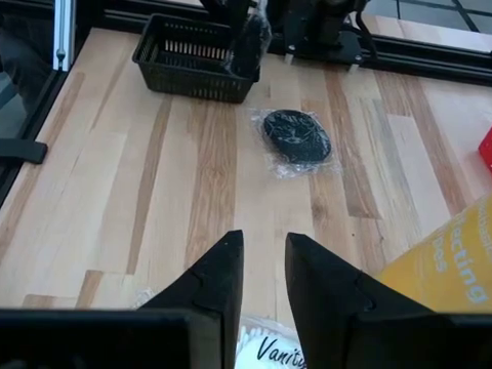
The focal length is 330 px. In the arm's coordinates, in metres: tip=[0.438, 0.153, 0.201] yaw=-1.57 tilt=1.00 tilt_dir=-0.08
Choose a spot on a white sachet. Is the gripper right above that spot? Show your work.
White sachet: at (262, 349)
Spot straight below the gripper: (214, 355)
Error right in the image ≈ 0.037 m
Error up in the image ≈ 0.002 m
Image right, in the arm's axes = (cos(yaw), sin(yaw)) = (cos(-1.57), sin(-1.57)) = (0.001, -1.000)
Image up, in the arm's axes = (-sin(yaw), cos(yaw)) = (1.000, 0.001)
Move = error right * image right + error up * image up = 0.037 * (0.001, -1.000) + 0.002 * (1.000, 0.001) = (0.002, -0.037) m
Target = tip + move = (0.438, 0.153) + (0.002, -0.037) = (0.440, 0.116) m
Distance to move = sqrt(0.002^2 + (-0.037)^2) = 0.037 m
Lined up (within 0.02 m)? 0.037 >= 0.02, so no
